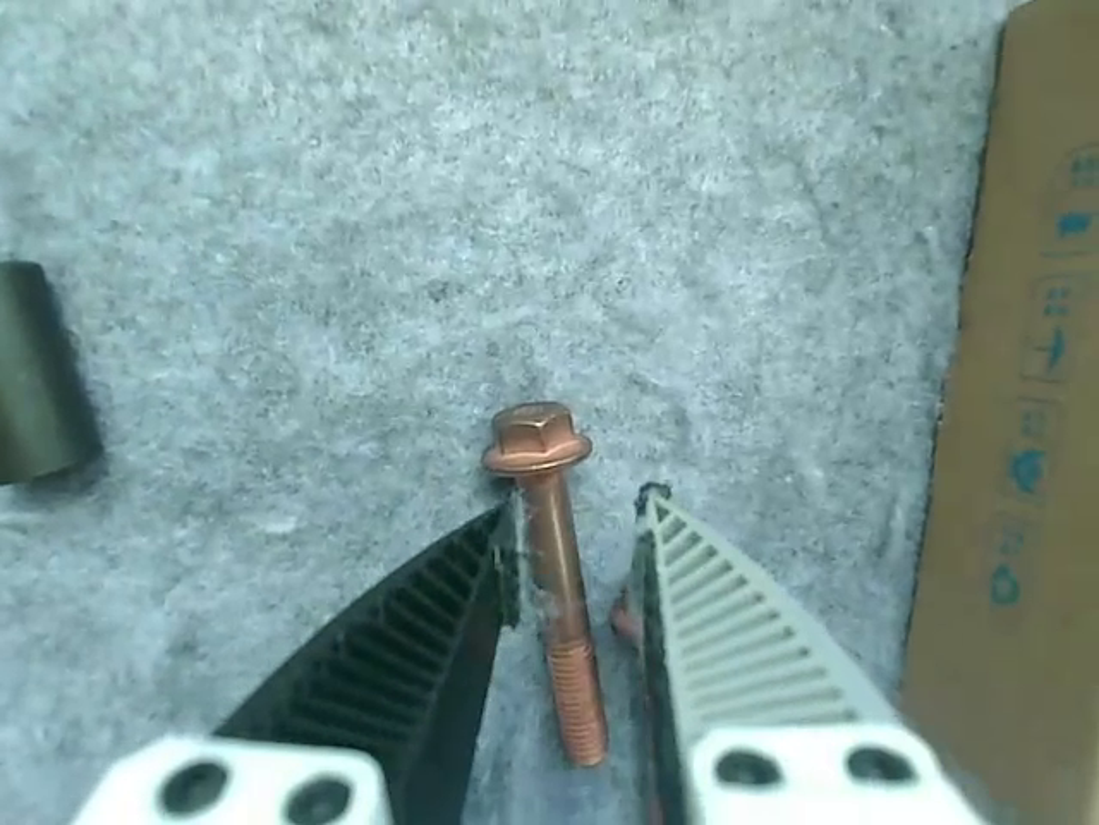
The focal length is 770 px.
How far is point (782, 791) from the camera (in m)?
0.071
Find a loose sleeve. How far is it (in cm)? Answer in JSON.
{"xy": [36, 370], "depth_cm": 12.4}
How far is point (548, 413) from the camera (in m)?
0.140
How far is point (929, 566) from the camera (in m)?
0.167
